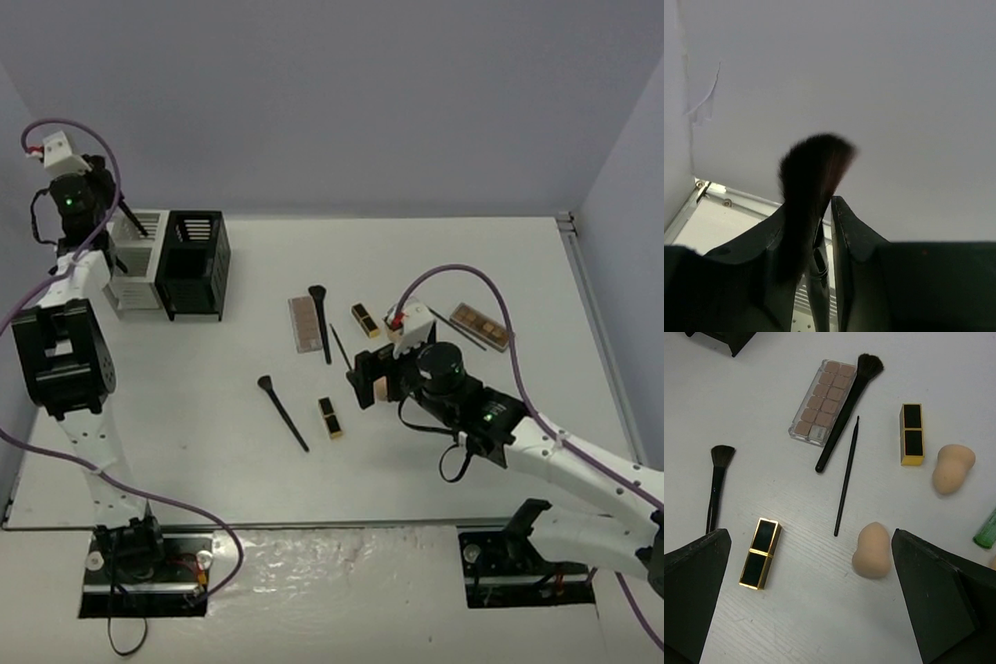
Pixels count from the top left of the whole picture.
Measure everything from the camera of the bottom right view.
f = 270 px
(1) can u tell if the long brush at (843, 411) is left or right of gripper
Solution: right
